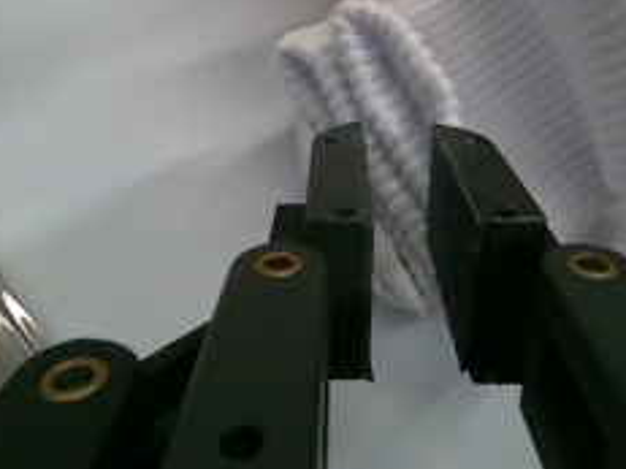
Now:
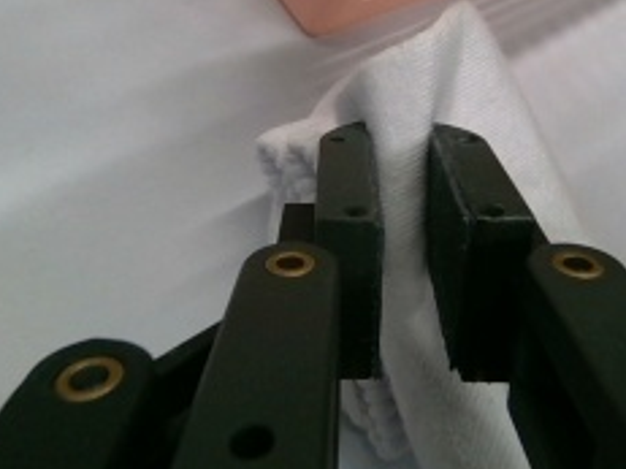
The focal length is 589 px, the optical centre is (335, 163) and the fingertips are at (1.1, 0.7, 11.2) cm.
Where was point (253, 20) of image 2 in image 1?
out of view
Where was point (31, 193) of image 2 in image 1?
[59, 120]
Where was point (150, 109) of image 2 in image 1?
[167, 39]
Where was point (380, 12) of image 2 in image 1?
out of view
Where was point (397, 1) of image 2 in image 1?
out of view
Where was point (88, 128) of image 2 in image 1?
[109, 59]
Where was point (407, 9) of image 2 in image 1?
out of view
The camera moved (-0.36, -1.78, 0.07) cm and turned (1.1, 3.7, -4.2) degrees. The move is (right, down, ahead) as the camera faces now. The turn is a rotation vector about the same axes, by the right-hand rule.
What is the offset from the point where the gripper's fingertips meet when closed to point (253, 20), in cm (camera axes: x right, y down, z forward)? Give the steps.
Match in image 1: out of view, so can't triangulate
Depth ≈ 16.7 cm
Right of the camera = (x - centre x) × depth / focal length = (253 - 335) × 16.7 / 589 = -2.3 cm
Down from the camera = (y - centre y) × depth / focal length = (20 - 163) × 16.7 / 589 = -4.1 cm
Offset = (right, down, depth) - fingertips = (-2.3, -4.1, 16.7) - (1.1, 0.7, 11.2) = (-3.4, -4.8, 5.5) cm
Between the fingers? no
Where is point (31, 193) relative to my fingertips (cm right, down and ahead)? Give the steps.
Match in image 1: (59, 120)
Lens distortion: small
Without the rotation = (59, 120) rotated by (-1.1, -3.7, 4.2) degrees = (15, 108)
Shift in y = 108 - 193 = -85 px
Pixels from centre = 108 - 163 = -55 px
Depth = (focal length × move down - pixels from centre × move ahead) / shift = (589 × (-1.78) - (-55) × 0.07) / (-85) = (-1048.42 - (-3.85)) / (-85) = -1044.57 / (-85) = 12.3 cm
Right of the camera = (x - centre x) × depth / focal length = (31 - 335) × 12.3 / 589 = -6.3 cm
Down from the camera = (y - centre y) × depth / focal length = (193 - 163) × 12.3 / 589 = 0.6 cm
Offset = (right, down, depth) - fingertips = (-6.3, 0.6, 12.3) - (1.1, 0.7, 11.2) = (-7.4, -0.1, 1.1) cm
Between the fingers? no
